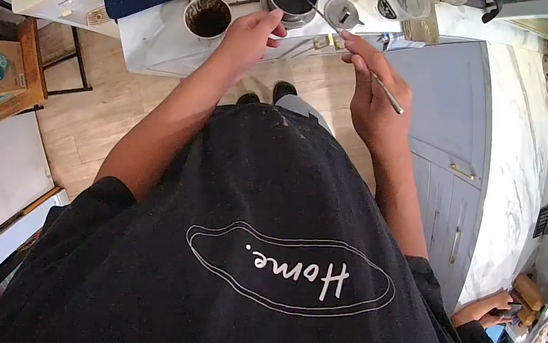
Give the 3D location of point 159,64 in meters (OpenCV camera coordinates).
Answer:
(-0.218, -0.216, 0.496)

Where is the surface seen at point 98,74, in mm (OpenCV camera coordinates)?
(-884, -529, 1199)

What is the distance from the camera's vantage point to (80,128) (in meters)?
1.268

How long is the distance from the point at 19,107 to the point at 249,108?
44.85 inches

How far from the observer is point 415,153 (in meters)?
1.092

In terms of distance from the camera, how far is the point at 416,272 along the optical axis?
331 millimetres

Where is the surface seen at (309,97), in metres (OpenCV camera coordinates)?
(0.195, -0.379, 1.428)

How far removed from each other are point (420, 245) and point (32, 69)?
1.280 meters

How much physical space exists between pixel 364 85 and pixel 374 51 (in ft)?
0.128

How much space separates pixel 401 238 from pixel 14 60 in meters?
1.311

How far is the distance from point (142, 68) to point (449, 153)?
1.015 meters

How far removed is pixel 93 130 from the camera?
1.275 m

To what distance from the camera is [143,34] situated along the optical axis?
0.468 meters

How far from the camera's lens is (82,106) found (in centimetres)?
124.6

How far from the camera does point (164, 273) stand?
258mm

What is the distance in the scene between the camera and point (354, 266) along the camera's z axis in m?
0.197

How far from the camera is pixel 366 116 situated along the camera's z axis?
0.306 metres
